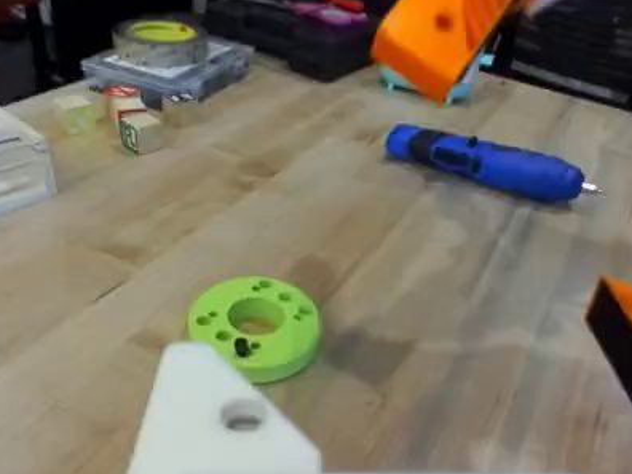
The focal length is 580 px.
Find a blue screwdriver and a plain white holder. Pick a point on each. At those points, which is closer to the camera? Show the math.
Blue screwdriver: at (485, 161), depth: about 58.6 cm
Plain white holder: at (219, 449), depth: about 10.1 cm
Compare the depths: 10.1 < 58.6
Answer: plain white holder
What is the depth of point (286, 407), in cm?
35.4
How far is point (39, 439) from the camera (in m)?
0.32
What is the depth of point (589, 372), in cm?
40.9
